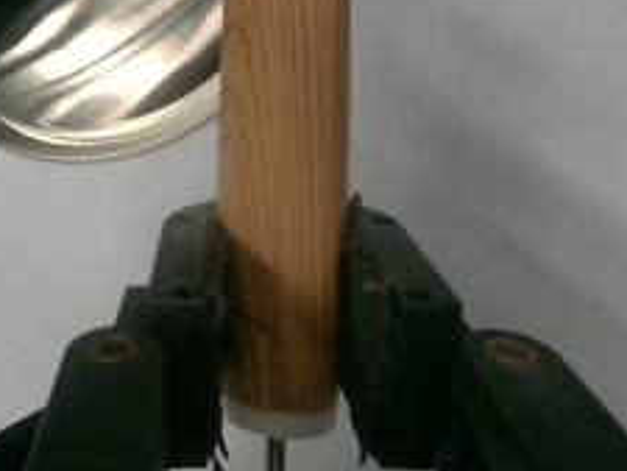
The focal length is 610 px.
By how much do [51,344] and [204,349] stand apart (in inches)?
4.69

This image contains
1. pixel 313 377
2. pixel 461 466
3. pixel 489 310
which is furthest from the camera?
pixel 489 310

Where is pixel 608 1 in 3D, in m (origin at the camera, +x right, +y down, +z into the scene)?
(0.079, -0.064, 0.179)

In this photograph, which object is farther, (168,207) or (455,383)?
(168,207)

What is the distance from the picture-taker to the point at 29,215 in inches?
7.17

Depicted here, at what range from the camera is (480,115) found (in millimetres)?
176

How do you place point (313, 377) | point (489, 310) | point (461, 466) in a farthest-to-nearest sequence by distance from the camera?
point (489, 310), point (313, 377), point (461, 466)

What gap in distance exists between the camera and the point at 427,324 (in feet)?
0.254

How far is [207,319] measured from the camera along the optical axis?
7.5 centimetres

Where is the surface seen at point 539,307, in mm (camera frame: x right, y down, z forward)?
(56, 18, 165)

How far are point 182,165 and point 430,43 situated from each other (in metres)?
0.080

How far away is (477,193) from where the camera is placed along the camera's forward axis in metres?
0.172

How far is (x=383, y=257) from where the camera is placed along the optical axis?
8.8 centimetres

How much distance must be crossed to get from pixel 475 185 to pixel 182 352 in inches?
4.61

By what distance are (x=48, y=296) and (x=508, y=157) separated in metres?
0.138

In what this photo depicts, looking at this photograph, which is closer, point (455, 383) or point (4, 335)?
point (455, 383)

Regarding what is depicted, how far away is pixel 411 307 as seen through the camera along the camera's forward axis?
0.077m

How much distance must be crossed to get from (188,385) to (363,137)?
4.55 inches

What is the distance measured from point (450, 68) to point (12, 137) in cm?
13.8

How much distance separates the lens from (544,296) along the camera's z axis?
16.5 centimetres

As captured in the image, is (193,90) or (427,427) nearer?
(427,427)

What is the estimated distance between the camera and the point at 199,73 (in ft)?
0.600

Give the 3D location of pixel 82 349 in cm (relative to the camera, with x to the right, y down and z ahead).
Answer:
(-2.7, 1.4, 6.9)
